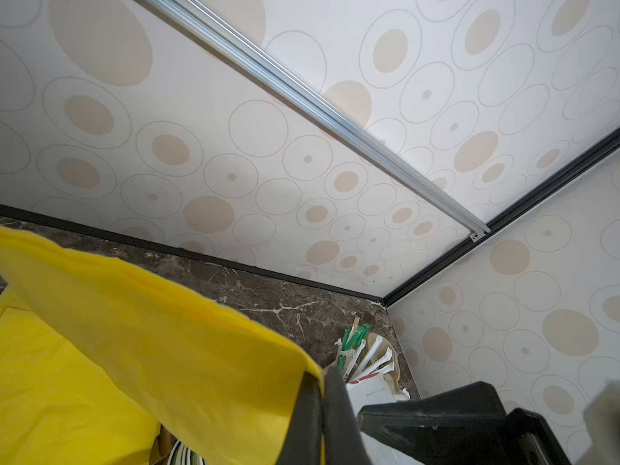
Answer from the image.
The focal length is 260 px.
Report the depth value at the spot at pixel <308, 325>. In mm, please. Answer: 702 mm
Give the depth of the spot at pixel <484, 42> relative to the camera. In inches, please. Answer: 16.6 in
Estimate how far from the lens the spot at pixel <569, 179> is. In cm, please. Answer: 69.2 cm
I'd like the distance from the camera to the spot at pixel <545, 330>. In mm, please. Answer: 668 mm
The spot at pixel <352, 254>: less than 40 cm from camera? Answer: no
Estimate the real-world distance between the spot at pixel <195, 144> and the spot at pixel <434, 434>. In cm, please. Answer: 49.5 cm
